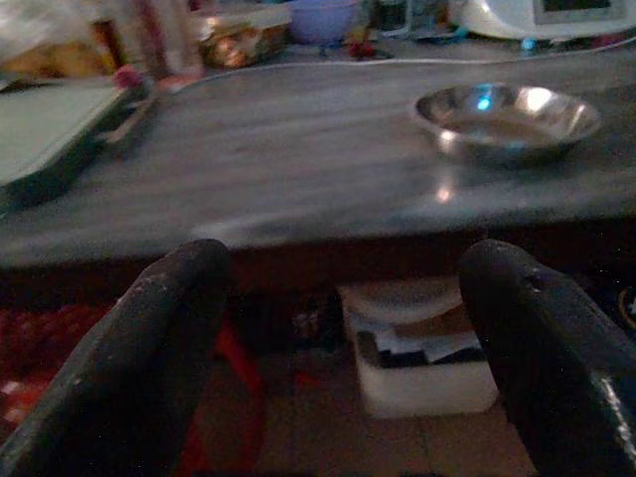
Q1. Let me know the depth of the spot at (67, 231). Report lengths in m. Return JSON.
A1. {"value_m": 0.272}

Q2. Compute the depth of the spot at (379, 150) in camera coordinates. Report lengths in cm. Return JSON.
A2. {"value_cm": 33.7}

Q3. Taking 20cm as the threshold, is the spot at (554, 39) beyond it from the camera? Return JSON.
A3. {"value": true}

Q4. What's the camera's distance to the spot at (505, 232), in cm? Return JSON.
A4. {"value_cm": 26.7}

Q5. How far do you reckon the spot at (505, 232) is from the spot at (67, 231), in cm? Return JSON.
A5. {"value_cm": 29.3}

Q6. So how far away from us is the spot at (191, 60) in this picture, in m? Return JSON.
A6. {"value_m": 0.577}

